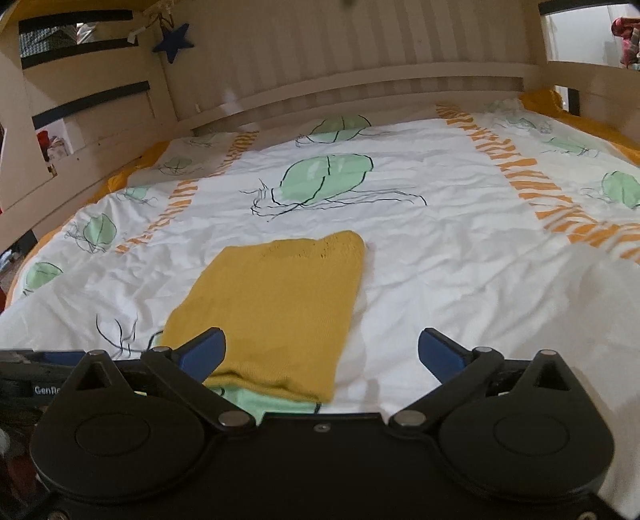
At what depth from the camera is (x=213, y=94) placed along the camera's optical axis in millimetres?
1282

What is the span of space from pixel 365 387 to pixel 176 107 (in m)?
1.70

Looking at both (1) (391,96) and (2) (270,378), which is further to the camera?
(1) (391,96)

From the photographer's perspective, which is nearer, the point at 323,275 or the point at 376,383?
the point at 376,383

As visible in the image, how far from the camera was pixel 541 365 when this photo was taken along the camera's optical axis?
68mm

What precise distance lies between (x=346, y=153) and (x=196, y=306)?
1.983ft

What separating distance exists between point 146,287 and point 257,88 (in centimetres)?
122.0

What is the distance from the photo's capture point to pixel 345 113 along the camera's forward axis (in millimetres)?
1162

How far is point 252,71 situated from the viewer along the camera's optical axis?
1.19m

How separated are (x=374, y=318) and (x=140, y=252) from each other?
48.8 centimetres

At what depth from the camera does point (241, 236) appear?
52.0 cm

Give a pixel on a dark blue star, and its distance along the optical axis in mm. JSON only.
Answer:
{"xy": [173, 42], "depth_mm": 1075}

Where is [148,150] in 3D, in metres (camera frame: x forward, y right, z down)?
(1.160, -0.830, -0.534)

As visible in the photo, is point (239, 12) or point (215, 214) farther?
point (239, 12)

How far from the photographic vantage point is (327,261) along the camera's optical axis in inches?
12.60

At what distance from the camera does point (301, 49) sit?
110.3 cm

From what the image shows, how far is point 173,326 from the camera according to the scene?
0.28 metres

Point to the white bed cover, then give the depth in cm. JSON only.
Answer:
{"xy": [460, 260], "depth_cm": 30.7}

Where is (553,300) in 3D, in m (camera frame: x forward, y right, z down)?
(0.171, 0.169, 0.027)
